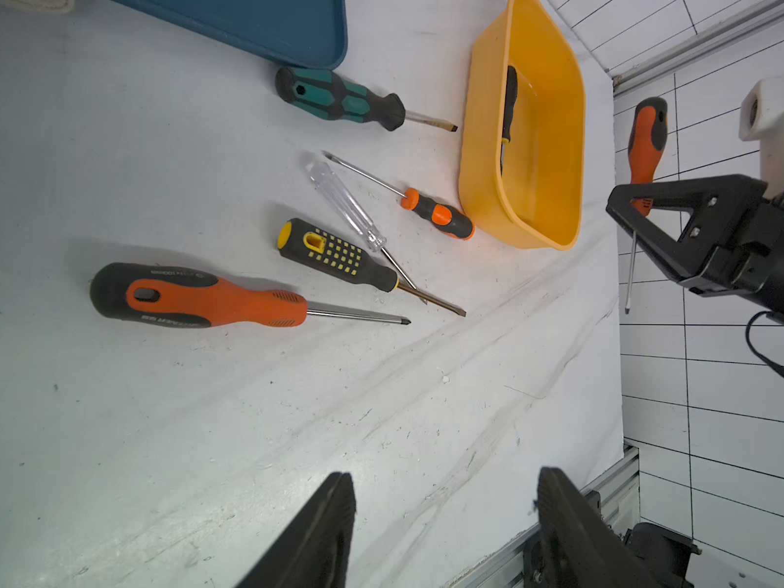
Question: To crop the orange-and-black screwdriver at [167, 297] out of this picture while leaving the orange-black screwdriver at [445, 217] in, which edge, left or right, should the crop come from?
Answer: left

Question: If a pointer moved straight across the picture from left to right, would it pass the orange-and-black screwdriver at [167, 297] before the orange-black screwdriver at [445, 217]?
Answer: yes

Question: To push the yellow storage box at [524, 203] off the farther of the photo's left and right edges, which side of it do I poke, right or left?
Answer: right

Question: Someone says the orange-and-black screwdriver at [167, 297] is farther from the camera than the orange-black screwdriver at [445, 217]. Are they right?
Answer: no

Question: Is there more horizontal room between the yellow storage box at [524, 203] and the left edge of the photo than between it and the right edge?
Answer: yes

